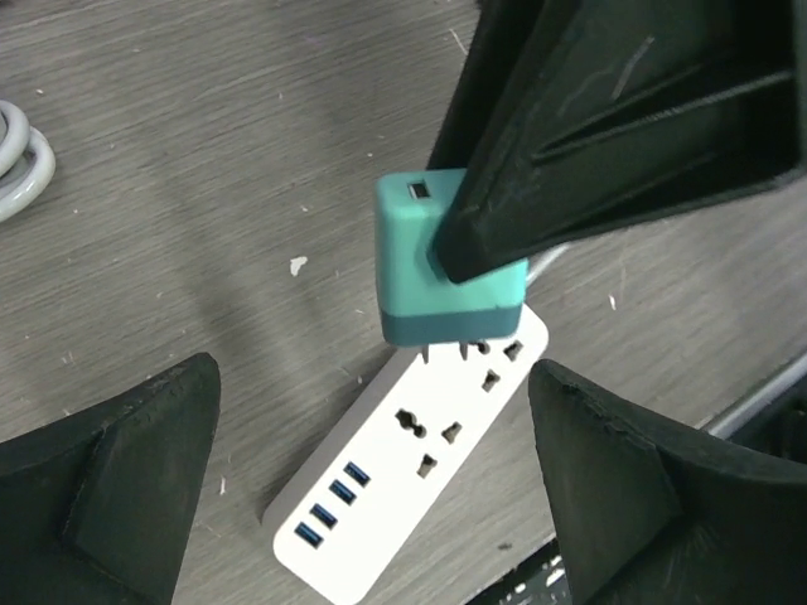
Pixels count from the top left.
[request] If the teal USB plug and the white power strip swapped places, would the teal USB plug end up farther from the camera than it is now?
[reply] Yes
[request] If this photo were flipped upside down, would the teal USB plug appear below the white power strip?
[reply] Yes
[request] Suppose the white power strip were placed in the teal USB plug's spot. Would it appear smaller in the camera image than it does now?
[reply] No
